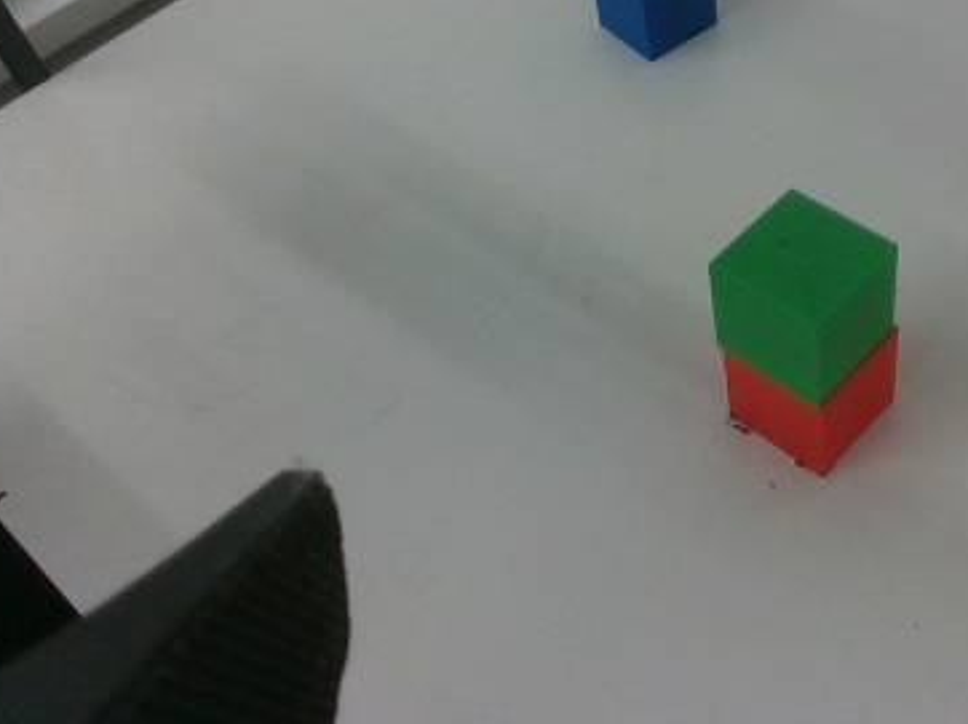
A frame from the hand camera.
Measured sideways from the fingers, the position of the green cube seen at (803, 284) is 2.0 inches to the right.
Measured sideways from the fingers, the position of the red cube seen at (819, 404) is 2.4 inches to the right.
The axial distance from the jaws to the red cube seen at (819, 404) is 12.1 inches.
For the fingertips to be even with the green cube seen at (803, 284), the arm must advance 11.8 inches.
